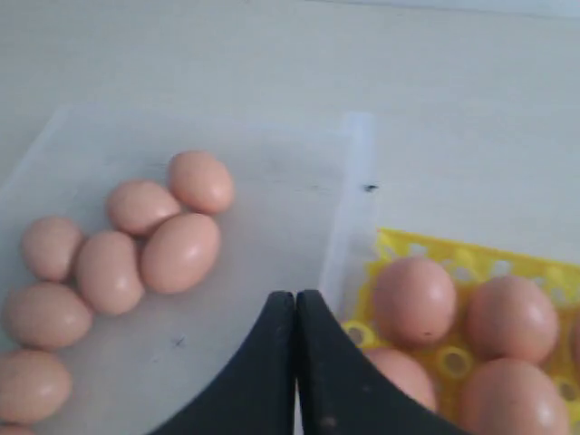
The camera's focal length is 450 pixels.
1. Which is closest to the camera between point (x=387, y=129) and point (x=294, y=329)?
Point (x=294, y=329).
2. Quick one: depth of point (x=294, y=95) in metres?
Around 0.401 m.
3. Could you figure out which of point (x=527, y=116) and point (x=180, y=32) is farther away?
Point (x=180, y=32).
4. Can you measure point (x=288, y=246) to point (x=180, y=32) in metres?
Around 0.287 m.
